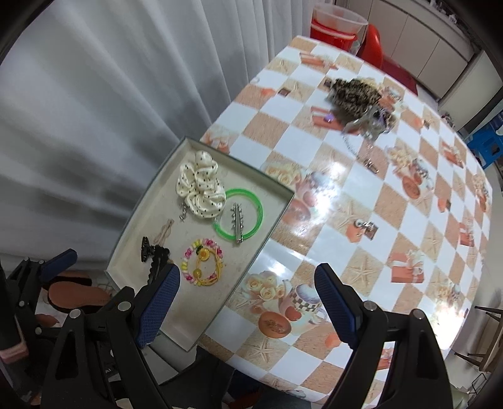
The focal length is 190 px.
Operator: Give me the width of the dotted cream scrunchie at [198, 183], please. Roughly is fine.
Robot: ~6 centimetres
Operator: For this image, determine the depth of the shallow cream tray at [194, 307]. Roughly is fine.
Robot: ~27 centimetres
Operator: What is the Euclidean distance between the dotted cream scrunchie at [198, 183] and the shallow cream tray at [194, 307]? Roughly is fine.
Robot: ~19 centimetres
